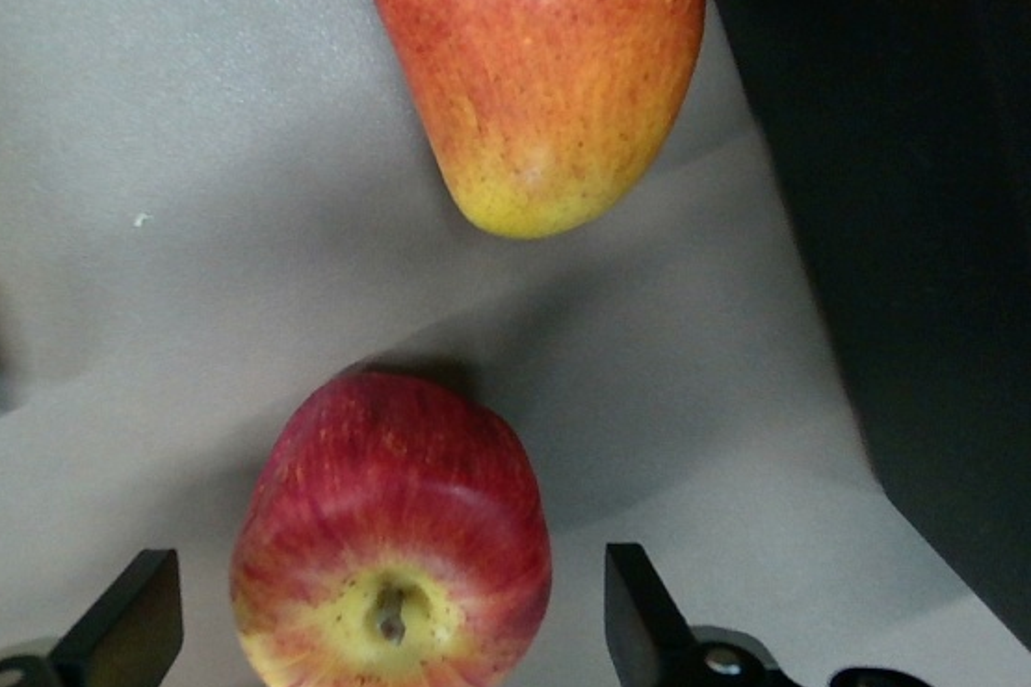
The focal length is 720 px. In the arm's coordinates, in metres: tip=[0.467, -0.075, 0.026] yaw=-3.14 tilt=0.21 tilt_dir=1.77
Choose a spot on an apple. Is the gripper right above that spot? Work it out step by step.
Apple: at (392, 559)
Where the gripper would land: (397, 562)
Offset right in the image ≈ 0.000 m
Offset up in the image ≈ 0.019 m
Image right, in the arm's axes = (cos(yaw), sin(yaw)) = (cos(-3.14), sin(-3.14)) = (-1.000, -0.002)
Image up, in the arm's axes = (-sin(yaw), cos(yaw)) = (0.002, -1.000)
Move = offset right × image right + offset up × image up = 0.000 × (-1.000, -0.002) + 0.019 × (0.002, -1.000) = (0.000, -0.019) m
New position = tip + move = (0.467, -0.075) + (0.000, -0.019) = (0.467, -0.094) m
Length of the move = √(0.000² + (-0.019)²) = 0.019 m
Lined up (within 0.02 m)? 0.019 < 0.02, so yes
